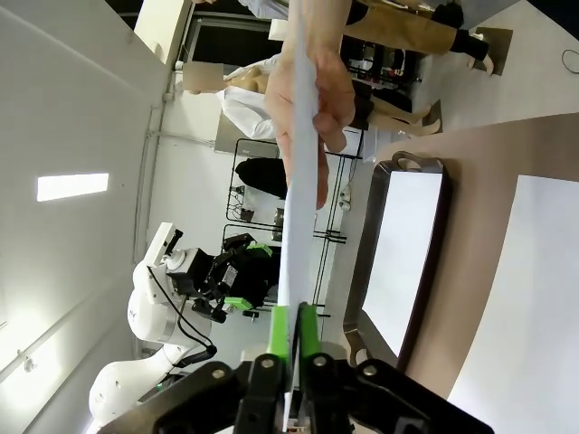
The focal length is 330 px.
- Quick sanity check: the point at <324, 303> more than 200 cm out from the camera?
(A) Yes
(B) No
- A
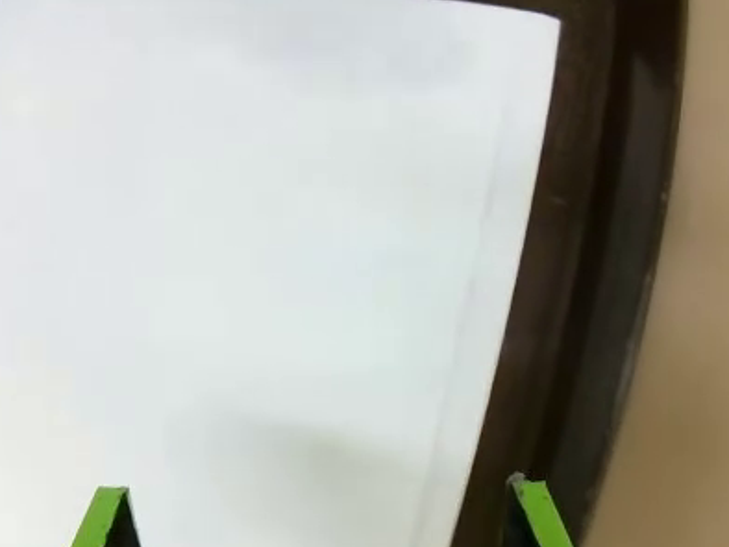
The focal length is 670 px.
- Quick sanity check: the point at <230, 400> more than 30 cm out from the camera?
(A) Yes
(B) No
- B
